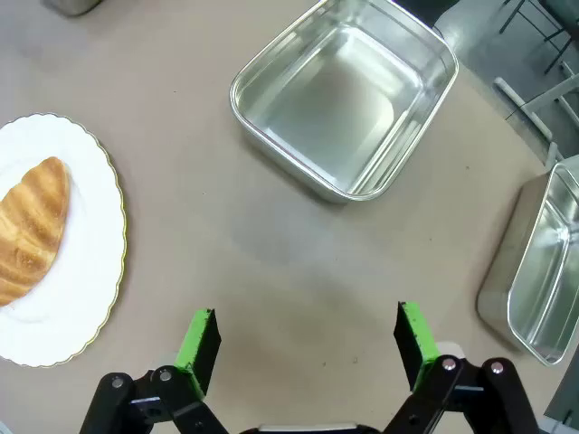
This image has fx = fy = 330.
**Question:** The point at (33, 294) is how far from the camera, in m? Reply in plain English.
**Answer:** The point at (33, 294) is at a depth of 0.208 meters.

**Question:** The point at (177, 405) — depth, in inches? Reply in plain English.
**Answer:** From the lens, the point at (177, 405) is about 3.1 inches away.

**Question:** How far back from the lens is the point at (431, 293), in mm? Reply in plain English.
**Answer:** From the viewpoint of this photo, the point at (431, 293) is 264 millimeters away.

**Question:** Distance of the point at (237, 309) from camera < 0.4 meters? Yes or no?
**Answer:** yes

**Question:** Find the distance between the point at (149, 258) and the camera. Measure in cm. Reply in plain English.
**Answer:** In this image, the depth of the point at (149, 258) is roughly 23.7 centimeters.

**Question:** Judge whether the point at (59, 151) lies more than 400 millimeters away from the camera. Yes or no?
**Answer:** no

